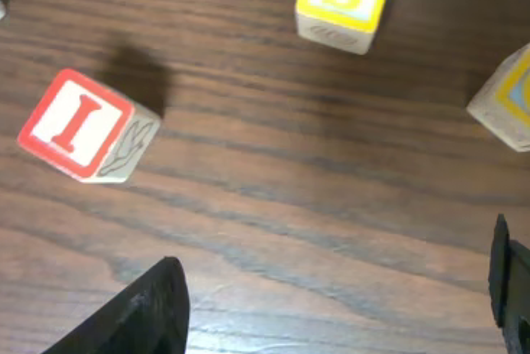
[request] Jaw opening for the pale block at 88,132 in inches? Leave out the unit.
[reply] 1.6
